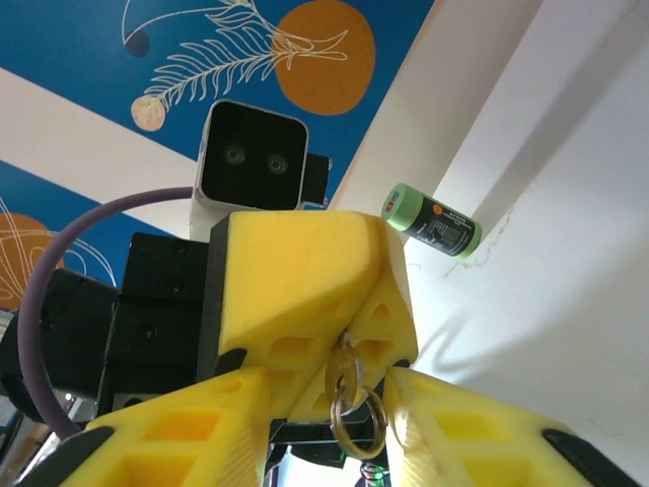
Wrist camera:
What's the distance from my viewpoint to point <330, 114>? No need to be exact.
Its depth is about 62 centimetres.
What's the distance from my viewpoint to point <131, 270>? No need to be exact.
Its depth is about 13 centimetres.
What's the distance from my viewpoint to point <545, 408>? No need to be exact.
Its depth is about 29 centimetres.
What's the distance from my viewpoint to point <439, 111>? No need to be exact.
Its depth is about 63 centimetres.
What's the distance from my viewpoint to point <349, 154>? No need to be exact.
Its depth is about 64 centimetres.
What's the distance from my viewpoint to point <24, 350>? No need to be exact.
Its depth is about 16 centimetres.
